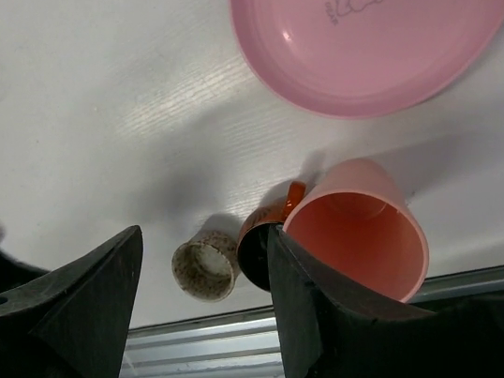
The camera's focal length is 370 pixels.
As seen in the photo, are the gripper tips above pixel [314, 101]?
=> No.
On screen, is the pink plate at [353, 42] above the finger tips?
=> Yes.
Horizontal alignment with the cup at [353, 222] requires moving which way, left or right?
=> Right, judging by the image.
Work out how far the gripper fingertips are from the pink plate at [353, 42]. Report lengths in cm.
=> The pink plate is 23.4cm away.
